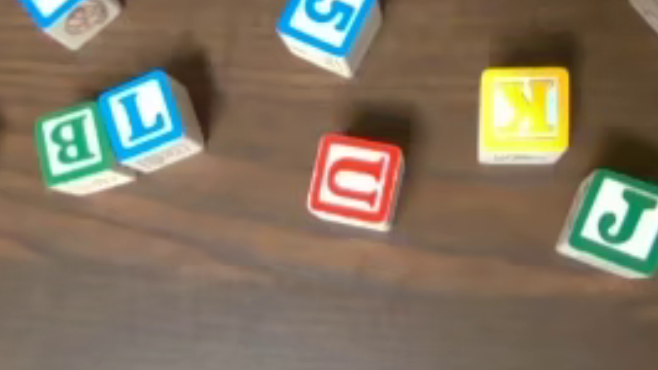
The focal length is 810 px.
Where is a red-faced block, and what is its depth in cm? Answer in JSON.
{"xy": [358, 172], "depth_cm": 30.0}
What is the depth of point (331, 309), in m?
0.33
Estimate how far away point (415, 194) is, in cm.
32.4
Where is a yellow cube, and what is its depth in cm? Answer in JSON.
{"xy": [525, 120], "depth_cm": 28.6}
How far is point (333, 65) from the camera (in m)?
0.32
